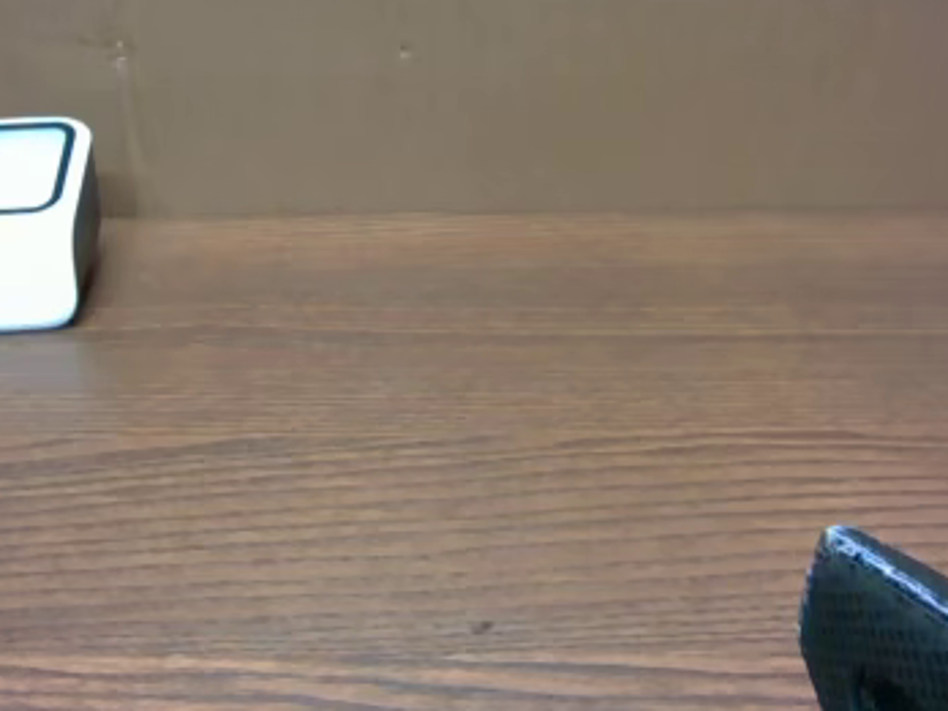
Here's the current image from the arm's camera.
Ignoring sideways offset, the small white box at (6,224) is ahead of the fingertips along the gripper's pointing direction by 0.373 metres.
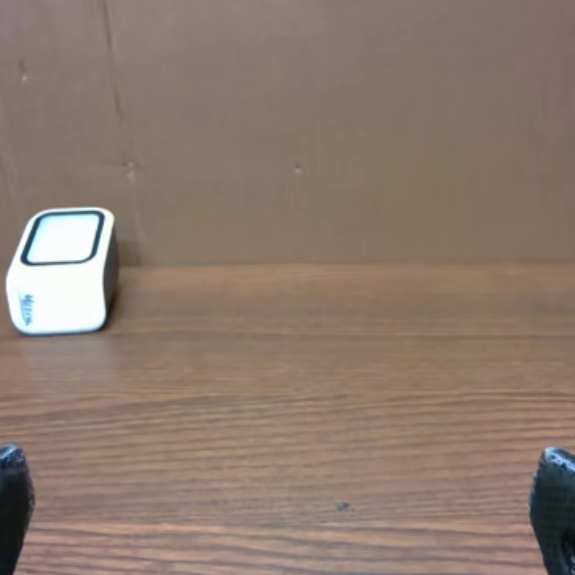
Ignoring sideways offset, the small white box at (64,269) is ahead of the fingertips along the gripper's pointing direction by 0.375 metres.
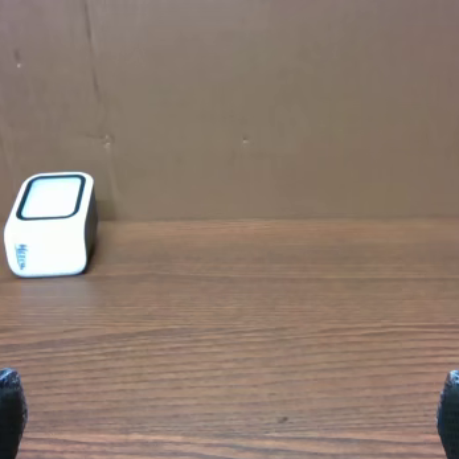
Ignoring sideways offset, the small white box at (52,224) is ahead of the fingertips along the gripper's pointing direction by 0.373 metres.
